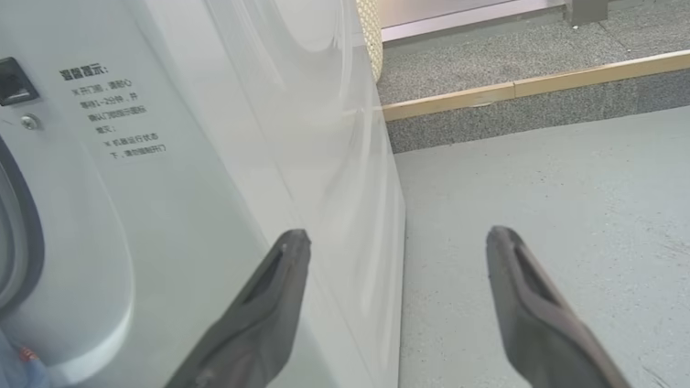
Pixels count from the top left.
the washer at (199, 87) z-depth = 0.224 meters
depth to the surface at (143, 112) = 0.223 meters
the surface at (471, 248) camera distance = 0.722 meters
